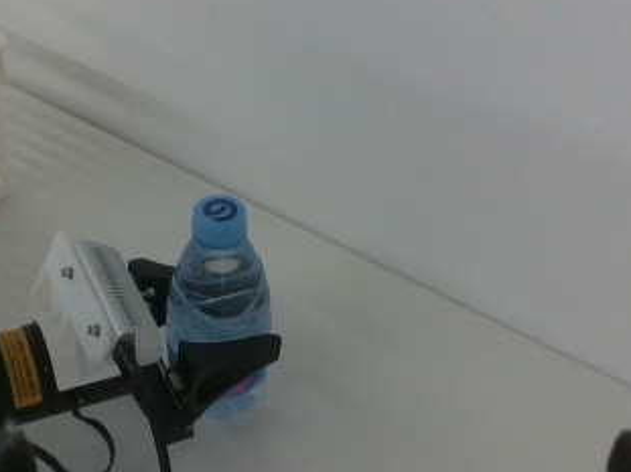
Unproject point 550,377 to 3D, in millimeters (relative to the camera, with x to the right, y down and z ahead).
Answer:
(171, 104, 679)

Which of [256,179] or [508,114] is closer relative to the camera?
[508,114]

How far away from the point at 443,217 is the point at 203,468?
0.25 metres

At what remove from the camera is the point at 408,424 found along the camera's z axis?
63.3 cm

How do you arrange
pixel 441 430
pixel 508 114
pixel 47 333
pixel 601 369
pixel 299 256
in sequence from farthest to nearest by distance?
1. pixel 299 256
2. pixel 601 369
3. pixel 441 430
4. pixel 508 114
5. pixel 47 333

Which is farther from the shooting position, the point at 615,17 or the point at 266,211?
the point at 266,211

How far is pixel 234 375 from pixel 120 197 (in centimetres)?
27.6

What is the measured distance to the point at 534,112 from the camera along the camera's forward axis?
1.910 feet

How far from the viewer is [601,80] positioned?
0.55 meters

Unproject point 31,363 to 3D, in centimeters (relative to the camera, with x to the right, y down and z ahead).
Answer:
(-15.5, 7.0, 49.2)

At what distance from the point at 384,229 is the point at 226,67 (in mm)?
174

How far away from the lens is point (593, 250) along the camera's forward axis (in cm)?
61.8

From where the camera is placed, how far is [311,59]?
2.142ft

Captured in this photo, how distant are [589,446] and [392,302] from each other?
175 mm

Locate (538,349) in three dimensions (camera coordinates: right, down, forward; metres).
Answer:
(0.167, 0.085, 0.698)

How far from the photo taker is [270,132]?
2.352 feet

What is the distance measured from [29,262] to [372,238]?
10.57 inches

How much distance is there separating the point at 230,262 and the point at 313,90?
0.19 meters

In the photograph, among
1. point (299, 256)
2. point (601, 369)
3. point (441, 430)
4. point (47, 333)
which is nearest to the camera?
point (47, 333)

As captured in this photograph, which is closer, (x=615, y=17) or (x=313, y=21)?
(x=615, y=17)

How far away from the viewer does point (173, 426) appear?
50.8 cm

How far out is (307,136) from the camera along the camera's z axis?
27.48 inches

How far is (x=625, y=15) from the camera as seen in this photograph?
1.697 ft
